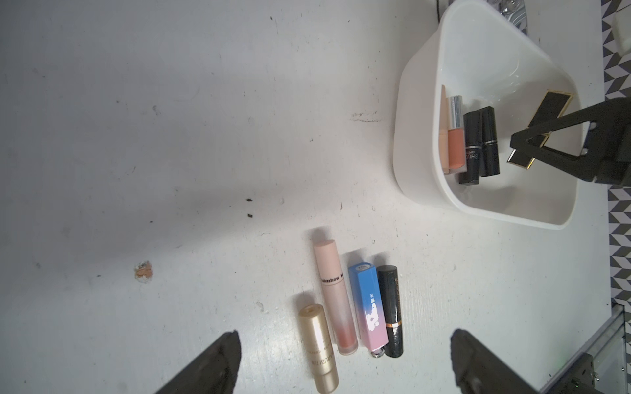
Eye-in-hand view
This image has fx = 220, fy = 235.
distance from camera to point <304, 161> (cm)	18.8
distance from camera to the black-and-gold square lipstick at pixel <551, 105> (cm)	24.5
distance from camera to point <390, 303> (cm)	21.0
